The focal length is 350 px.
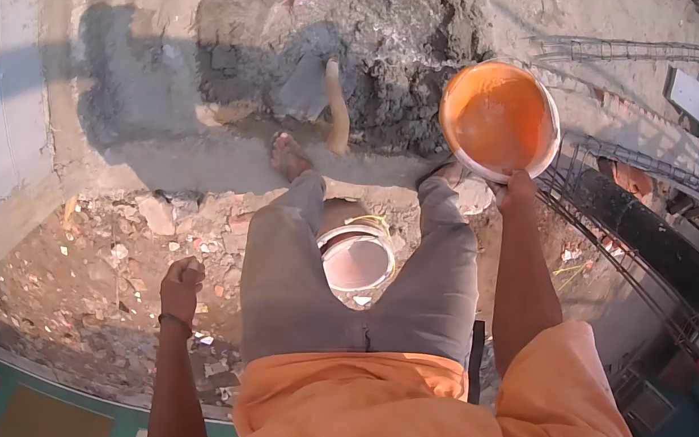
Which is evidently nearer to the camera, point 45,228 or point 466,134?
point 466,134

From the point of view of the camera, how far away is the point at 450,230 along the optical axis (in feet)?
2.351

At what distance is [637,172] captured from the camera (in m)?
1.291

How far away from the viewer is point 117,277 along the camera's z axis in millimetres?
1429

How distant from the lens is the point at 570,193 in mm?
1183

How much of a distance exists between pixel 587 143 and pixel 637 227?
41.4 centimetres

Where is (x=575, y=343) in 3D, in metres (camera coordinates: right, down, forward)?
(0.223, 0.120, 0.270)

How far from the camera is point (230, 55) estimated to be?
1.048 metres

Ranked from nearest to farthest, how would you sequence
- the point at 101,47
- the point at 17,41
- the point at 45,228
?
1. the point at 17,41
2. the point at 101,47
3. the point at 45,228

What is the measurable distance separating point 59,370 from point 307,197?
2515 millimetres

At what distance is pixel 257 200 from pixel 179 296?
0.798 meters

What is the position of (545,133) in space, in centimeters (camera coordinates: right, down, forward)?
(40.5, -17.0, 61.6)

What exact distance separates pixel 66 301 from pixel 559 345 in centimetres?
218.3

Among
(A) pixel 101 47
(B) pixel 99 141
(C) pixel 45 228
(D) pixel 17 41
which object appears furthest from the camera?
(C) pixel 45 228

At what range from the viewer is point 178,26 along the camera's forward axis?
35.12 inches

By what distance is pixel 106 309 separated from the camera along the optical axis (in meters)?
1.533

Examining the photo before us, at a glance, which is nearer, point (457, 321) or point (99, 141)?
point (457, 321)

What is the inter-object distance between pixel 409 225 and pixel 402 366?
0.978 meters

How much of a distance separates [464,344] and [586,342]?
0.280 m

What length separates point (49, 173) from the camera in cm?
78.2

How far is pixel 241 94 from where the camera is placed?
3.730 feet

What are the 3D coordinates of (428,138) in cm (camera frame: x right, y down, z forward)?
(26.9, -26.5, 112.5)
